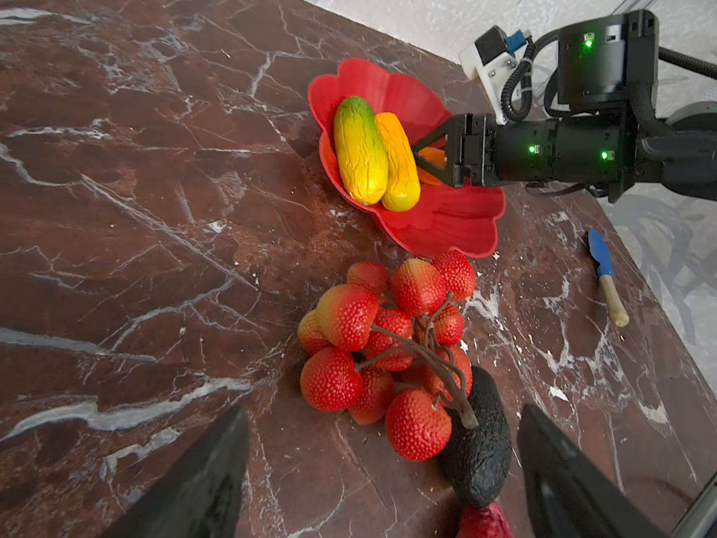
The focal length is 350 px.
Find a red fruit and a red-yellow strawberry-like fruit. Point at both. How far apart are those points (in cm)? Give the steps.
Red fruit: pixel (418, 420), depth ~ 20.6 cm
Red-yellow strawberry-like fruit: pixel (330, 379), depth ~ 21.9 cm
Gap across the image ~ 5.6 cm
Depth gap = 21.9 - 20.6 = 1.3 cm
Distance = sqrt(gap across the image**2 + depth gap**2) = sqrt(5.6**2 + 1.3**2) = 5.7 cm
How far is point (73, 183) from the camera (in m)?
0.243
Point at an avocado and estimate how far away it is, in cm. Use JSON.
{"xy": [477, 452], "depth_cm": 25.1}
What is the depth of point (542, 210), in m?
0.586
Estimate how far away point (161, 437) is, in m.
0.203
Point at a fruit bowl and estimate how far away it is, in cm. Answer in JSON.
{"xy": [453, 217], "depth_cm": 42.5}
